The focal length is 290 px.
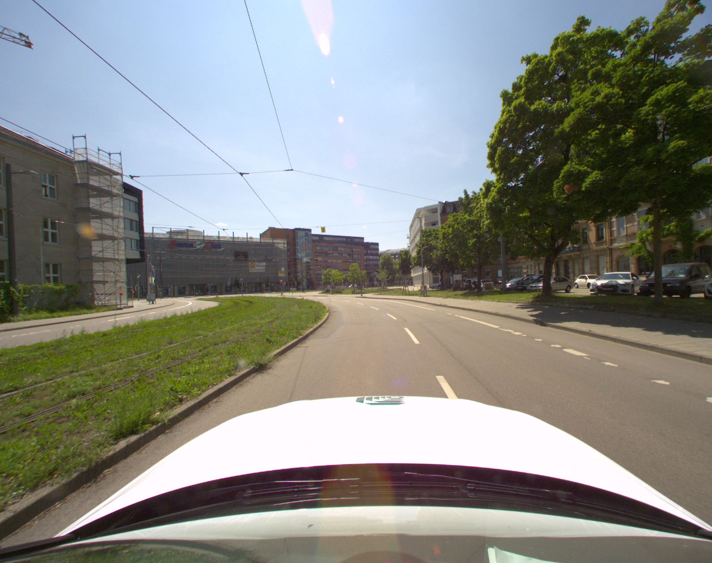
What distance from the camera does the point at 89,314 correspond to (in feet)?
71.6

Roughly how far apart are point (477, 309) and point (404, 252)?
79.8 ft

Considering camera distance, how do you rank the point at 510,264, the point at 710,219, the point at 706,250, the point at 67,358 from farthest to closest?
the point at 510,264 → the point at 706,250 → the point at 710,219 → the point at 67,358

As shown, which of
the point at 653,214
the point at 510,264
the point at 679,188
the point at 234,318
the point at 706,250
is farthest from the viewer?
the point at 510,264

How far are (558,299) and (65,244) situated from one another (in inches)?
1441

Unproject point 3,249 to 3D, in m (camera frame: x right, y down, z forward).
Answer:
(-23.95, -2.15, 21.98)

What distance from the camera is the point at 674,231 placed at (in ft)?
74.3

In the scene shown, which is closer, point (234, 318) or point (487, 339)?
point (487, 339)

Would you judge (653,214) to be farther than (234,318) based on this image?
No

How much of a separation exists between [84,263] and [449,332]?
30859 mm

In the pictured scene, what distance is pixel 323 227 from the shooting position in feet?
71.9

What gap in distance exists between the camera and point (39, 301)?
936 inches

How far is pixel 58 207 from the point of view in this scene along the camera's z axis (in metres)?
25.5

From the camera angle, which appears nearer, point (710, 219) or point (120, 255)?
point (710, 219)

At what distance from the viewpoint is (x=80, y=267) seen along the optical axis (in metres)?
26.4

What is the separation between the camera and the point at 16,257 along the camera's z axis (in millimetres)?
22654

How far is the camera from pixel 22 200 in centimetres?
2320

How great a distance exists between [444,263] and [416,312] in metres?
25.9

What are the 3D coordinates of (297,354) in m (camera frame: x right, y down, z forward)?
(-1.27, 1.61, 6.68)

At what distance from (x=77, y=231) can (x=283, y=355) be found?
97.4 feet

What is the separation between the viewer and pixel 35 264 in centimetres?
2373

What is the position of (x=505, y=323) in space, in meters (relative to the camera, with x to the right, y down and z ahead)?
(5.93, 1.62, 11.19)

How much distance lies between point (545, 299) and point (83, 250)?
115 ft
